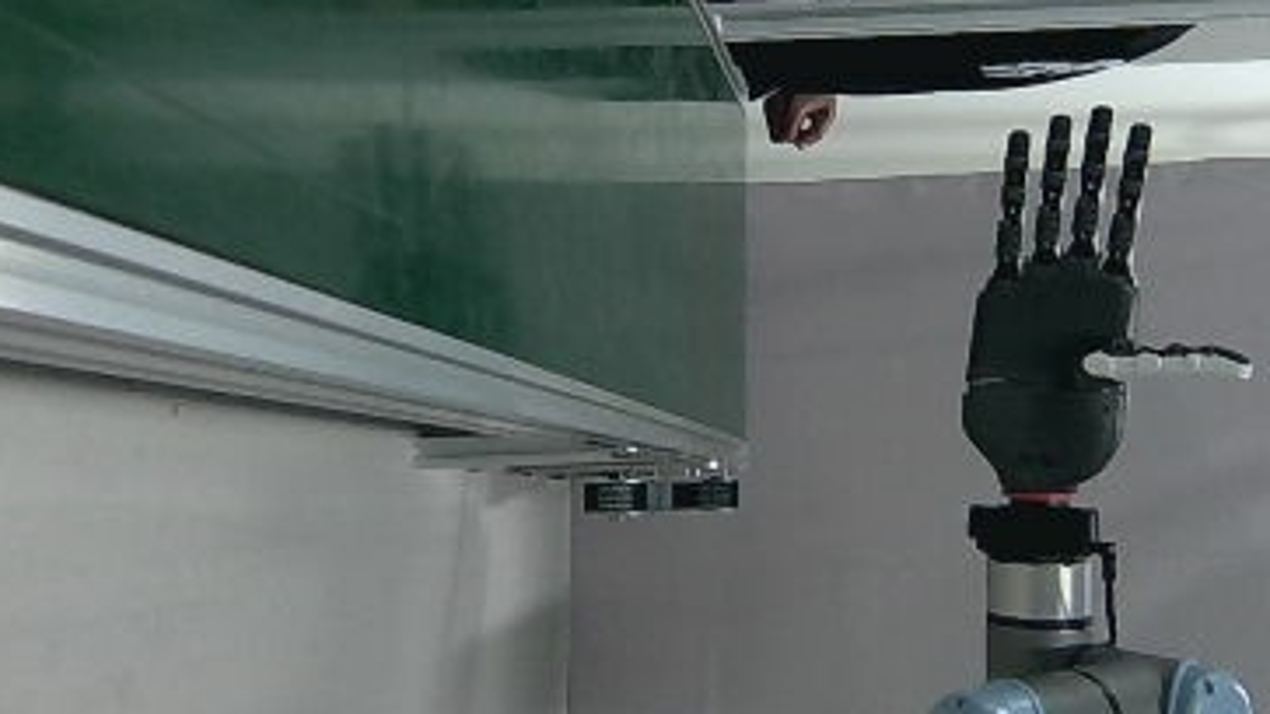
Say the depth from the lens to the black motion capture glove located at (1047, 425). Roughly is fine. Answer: Roughly 1123 mm
